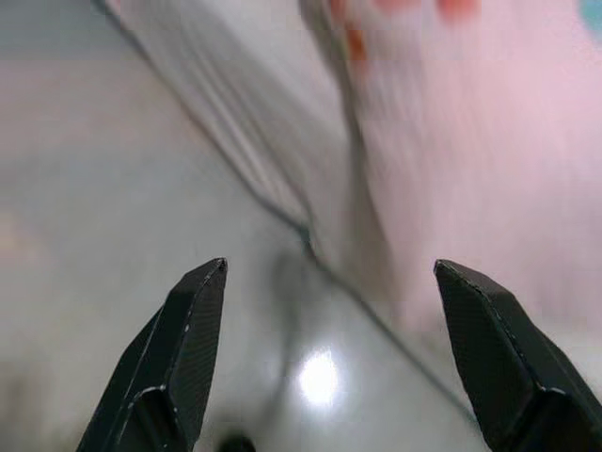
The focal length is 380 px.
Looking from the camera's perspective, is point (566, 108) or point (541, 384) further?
point (566, 108)

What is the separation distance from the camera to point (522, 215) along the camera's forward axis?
0.577 ft

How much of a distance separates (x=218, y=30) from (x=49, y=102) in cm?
69.1

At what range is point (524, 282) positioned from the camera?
18.7cm

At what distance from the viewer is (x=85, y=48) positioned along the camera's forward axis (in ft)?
2.877

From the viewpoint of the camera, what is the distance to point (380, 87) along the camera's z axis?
7.95 inches

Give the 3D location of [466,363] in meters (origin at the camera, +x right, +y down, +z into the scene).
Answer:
(0.041, 0.035, 0.094)

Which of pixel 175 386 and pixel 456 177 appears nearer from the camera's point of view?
pixel 175 386

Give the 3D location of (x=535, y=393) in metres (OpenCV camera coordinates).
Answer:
(0.041, 0.030, 0.067)

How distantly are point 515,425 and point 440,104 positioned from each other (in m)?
0.148

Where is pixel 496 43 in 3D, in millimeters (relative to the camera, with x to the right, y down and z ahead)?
(91, -82, 176)

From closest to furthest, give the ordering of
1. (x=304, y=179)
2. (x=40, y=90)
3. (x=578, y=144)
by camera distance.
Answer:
(x=578, y=144) < (x=304, y=179) < (x=40, y=90)

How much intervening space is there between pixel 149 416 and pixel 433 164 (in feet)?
0.525

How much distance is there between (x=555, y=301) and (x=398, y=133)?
119 millimetres

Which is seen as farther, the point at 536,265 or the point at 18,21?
the point at 18,21

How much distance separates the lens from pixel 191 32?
40.0cm

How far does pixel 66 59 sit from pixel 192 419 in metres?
1.027

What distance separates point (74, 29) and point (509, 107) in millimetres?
1018

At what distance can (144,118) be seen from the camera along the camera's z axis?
842mm

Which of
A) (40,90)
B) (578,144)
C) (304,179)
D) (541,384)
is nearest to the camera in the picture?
(541,384)

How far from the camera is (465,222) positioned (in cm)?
18.0

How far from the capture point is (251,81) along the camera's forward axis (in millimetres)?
353

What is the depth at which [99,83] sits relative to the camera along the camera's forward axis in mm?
862
